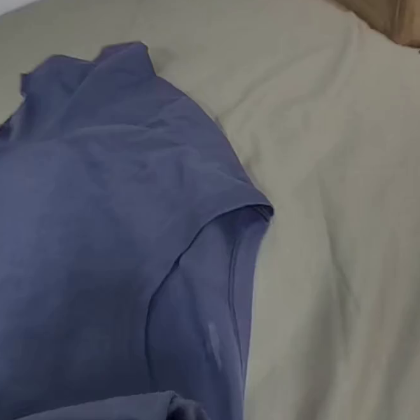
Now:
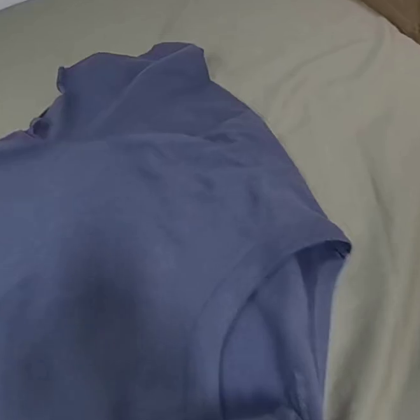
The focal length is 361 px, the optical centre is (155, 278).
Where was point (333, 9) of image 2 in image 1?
[300, 5]
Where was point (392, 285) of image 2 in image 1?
[350, 356]
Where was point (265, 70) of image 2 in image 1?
[219, 91]
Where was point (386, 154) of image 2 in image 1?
[353, 186]
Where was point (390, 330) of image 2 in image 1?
[343, 410]
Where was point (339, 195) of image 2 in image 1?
[294, 246]
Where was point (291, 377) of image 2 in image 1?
out of view
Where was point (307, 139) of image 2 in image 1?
[261, 176]
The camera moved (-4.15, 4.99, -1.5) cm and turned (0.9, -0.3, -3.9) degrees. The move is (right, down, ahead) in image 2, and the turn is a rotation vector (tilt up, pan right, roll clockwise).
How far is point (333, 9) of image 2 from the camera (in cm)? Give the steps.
In image 1: (300, 5)
Lens distortion: too large to triangulate
Depth: about 42.5 cm
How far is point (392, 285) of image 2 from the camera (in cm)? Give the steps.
In image 1: (350, 356)
Lens distortion: too large to triangulate
Depth: about 19.6 cm
